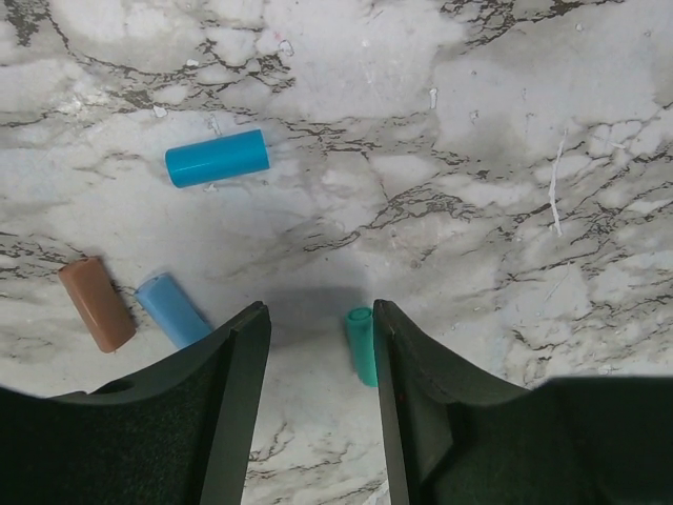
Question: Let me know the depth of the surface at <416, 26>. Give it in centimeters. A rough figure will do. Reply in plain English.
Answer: The camera is 13cm from the surface at <416, 26>.

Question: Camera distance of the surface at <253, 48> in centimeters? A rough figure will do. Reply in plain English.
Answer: Approximately 13cm.

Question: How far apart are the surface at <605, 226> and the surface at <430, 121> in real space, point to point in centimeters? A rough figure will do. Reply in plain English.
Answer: About 9cm.

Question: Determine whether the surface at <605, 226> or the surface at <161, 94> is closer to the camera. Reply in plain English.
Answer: It's the surface at <161, 94>.

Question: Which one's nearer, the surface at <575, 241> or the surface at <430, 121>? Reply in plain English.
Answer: The surface at <430, 121> sits closer.

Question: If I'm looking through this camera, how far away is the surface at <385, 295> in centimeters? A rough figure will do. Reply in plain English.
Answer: Approximately 16cm.

